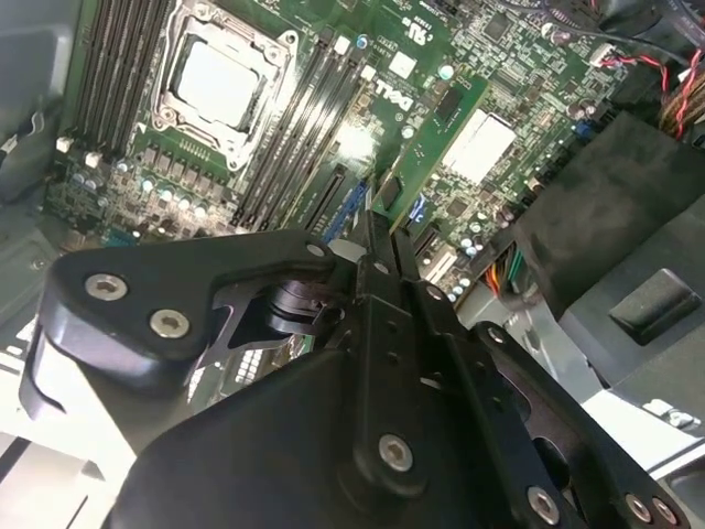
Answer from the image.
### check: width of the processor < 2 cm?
no

